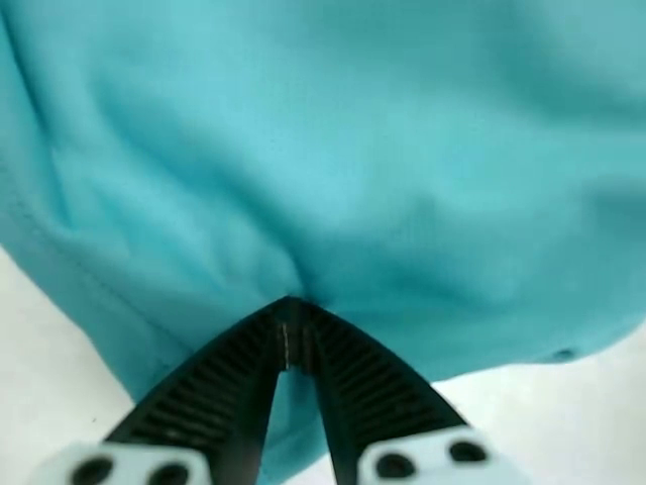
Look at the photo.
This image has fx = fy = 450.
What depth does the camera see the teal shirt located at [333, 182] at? 10.9 cm.
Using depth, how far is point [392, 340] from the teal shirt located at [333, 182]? 4.3 cm.
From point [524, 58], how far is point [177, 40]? 7.8 cm.
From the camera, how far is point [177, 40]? 10.4 cm.
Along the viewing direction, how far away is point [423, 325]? 11.6 cm.
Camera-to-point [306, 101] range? 10.6 cm.
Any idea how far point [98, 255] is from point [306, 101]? 6.3 cm.
